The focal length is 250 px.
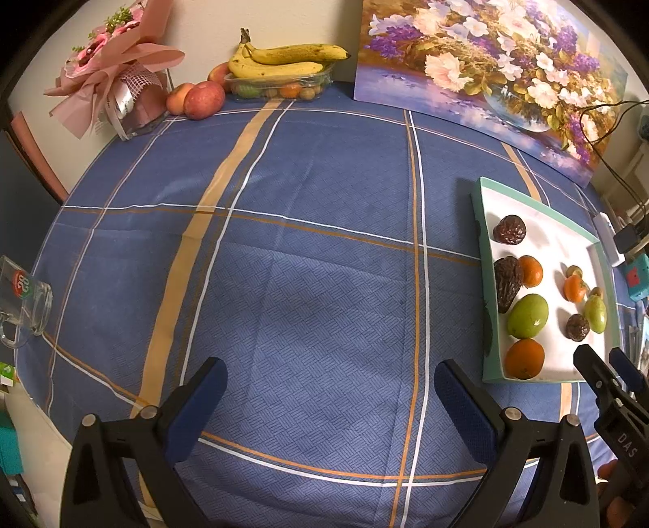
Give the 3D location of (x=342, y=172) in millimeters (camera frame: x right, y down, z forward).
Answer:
(16, -129, 263)

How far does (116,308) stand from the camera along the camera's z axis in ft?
0.637

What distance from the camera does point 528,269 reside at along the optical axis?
0.641 ft

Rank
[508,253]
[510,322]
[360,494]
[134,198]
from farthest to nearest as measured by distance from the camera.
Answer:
1. [134,198]
2. [508,253]
3. [510,322]
4. [360,494]

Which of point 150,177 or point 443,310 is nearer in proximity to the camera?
point 443,310

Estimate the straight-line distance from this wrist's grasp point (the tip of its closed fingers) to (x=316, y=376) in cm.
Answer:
6.3

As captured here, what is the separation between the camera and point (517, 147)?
32.7 cm

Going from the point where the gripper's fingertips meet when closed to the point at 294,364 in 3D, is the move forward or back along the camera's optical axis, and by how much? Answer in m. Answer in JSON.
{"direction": "forward", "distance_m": 0.055}

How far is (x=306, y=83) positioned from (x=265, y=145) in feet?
0.532

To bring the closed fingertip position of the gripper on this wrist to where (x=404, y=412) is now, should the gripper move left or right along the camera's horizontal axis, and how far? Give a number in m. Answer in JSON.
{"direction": "right", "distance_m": 0.061}

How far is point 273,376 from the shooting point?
181 mm

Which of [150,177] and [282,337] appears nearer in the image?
[282,337]

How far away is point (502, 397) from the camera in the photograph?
173 mm

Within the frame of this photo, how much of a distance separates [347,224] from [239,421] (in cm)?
19.9

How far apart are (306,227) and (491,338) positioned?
198mm

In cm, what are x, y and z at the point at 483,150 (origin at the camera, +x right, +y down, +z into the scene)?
(25.6, -22.3, 30.6)

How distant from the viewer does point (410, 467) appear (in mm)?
153

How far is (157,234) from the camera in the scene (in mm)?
228

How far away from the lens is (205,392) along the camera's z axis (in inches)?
3.17

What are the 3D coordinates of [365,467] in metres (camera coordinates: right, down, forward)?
(0.029, 0.140, 0.154)

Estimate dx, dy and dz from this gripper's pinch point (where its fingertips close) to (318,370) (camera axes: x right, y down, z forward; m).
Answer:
(-0.007, 0.030, 0.054)

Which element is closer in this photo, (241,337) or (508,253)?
(241,337)

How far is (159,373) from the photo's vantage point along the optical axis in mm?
174

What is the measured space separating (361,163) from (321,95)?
0.215 m

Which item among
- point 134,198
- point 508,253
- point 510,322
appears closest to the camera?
point 510,322

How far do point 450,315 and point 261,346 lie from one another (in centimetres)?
16.5

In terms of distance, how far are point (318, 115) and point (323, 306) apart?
0.295 metres
